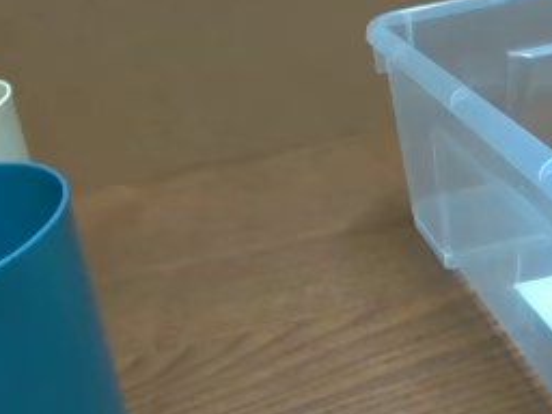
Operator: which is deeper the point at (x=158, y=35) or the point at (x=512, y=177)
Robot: The point at (x=158, y=35) is further.
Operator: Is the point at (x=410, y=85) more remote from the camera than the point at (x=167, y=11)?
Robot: No.
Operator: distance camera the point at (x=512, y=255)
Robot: Roughly 323 millimetres from the viewpoint.
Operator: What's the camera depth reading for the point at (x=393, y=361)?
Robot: The depth is 360 millimetres.
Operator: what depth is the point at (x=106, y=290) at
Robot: I'd estimate 466 millimetres.
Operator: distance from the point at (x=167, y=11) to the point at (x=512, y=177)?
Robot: Around 369 millimetres, point to point.
